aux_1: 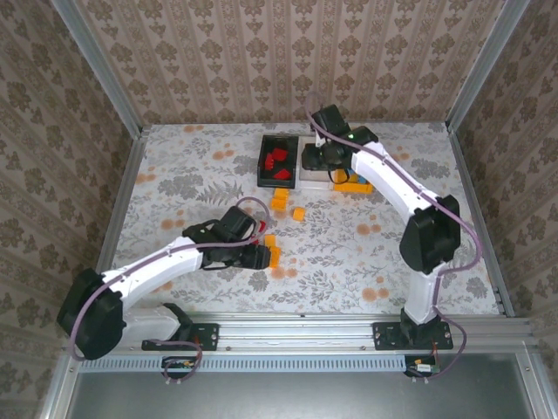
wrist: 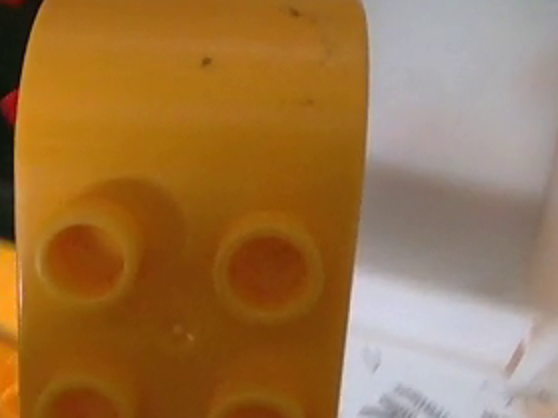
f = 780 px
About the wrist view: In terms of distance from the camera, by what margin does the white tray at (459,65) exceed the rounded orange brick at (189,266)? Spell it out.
Twenty centimetres
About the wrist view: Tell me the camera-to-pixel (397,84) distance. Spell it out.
Twenty-seven centimetres
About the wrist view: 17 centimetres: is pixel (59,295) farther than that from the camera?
Nope
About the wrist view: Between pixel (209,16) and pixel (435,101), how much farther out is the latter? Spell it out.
Nineteen centimetres
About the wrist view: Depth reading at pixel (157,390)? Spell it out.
Eight centimetres
